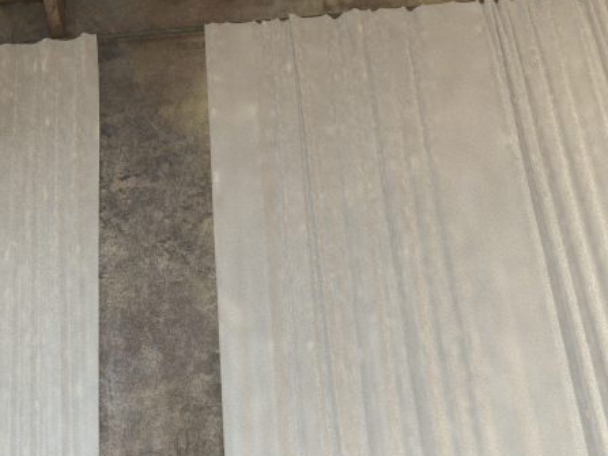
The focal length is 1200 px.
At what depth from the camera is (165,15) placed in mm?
11221

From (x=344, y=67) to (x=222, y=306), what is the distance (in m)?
2.62

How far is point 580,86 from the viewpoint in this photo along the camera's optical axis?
1049 centimetres

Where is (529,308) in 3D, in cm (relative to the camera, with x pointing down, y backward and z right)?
(61, -924, 168)

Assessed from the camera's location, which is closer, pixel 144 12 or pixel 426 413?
pixel 426 413

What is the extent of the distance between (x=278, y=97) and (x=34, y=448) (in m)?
3.73

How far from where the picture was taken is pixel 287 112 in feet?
33.9

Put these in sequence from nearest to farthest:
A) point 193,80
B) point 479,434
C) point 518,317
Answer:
1. point 479,434
2. point 518,317
3. point 193,80

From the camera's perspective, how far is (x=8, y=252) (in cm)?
948

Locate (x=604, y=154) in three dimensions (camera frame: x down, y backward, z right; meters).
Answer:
(-0.58, -10.08, 2.40)

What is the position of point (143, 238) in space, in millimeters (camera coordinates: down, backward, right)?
(89, -9786, -1321)

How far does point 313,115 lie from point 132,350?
8.62ft

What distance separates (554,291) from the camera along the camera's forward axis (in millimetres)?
9387

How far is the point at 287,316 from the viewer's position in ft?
30.4

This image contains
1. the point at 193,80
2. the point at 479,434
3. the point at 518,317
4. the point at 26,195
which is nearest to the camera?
the point at 479,434

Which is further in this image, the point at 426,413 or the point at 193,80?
the point at 193,80

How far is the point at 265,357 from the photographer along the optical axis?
897cm

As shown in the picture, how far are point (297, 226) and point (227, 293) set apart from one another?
82 cm

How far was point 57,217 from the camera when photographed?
31.8ft

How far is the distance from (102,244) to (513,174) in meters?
3.38

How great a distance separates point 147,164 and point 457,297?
2881 millimetres

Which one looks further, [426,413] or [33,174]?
[33,174]

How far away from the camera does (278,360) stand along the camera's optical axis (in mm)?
8966
